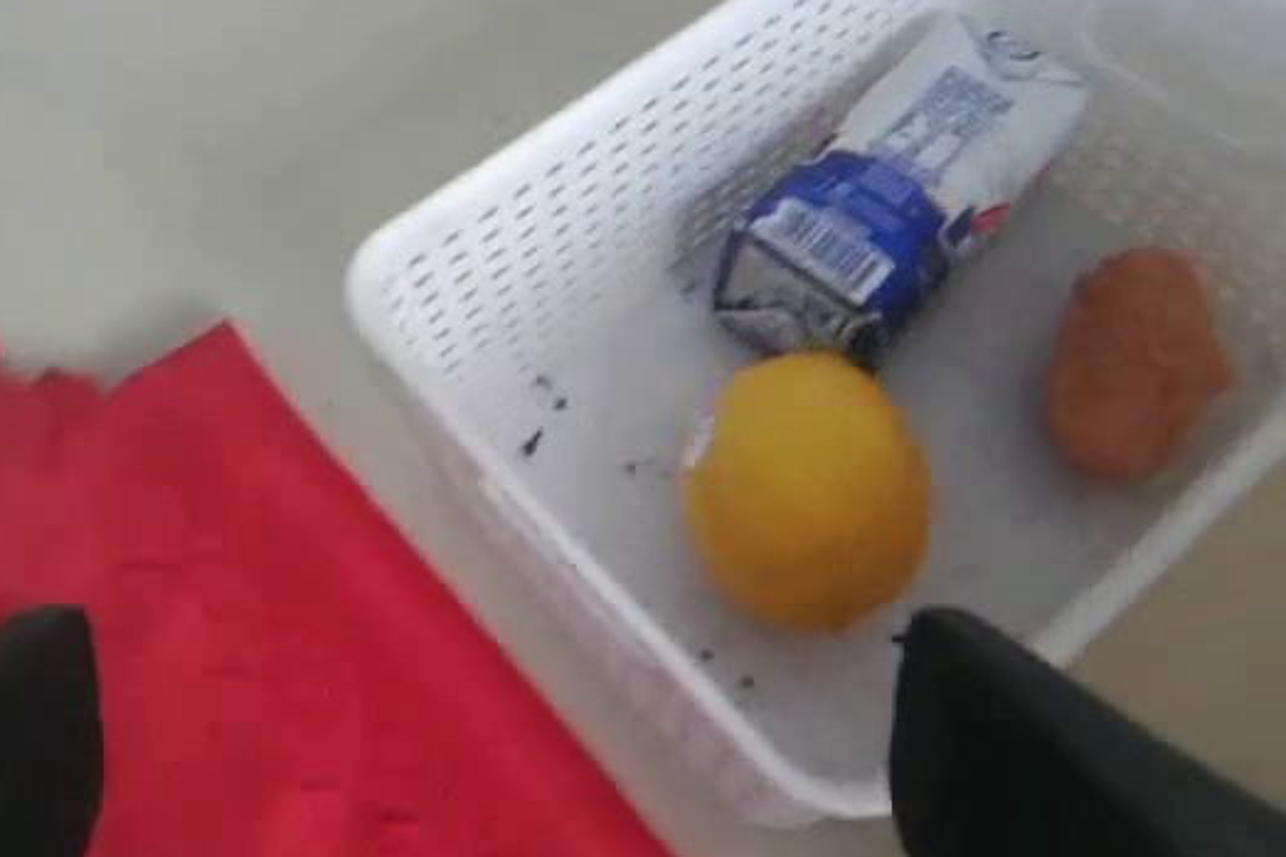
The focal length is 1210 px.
I'm curious how wide the lemon is. Roughly is fine. Answer: 0.06 m
Give me the direct distance from the basket near (x=523, y=257) to the blue packet near (x=893, y=188). Roughly is fine. Answer: 0.09 m
